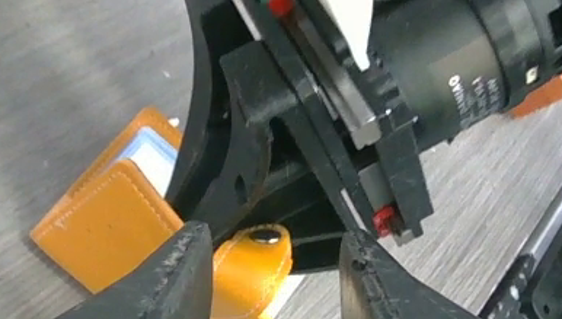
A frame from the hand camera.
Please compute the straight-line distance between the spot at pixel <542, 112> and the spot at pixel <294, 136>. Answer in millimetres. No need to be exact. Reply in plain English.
From the spot at pixel <542, 112> to the spot at pixel <294, 136> it is 405 millimeters.
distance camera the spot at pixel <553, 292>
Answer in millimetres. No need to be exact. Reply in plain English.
The spot at pixel <553, 292> is at a depth of 418 millimeters.
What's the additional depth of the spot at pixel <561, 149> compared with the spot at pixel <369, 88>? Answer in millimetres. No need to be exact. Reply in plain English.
The difference in camera distance, the spot at pixel <561, 149> minus the spot at pixel <369, 88>, is 355 millimeters.
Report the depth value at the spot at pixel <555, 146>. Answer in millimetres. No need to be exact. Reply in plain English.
From the viewpoint of this photo, the spot at pixel <555, 146> is 500 millimeters away.
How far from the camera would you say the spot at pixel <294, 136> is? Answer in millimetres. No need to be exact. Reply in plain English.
The scene depth at the spot at pixel <294, 136> is 158 millimeters.
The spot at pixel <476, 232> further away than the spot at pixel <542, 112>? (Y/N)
N
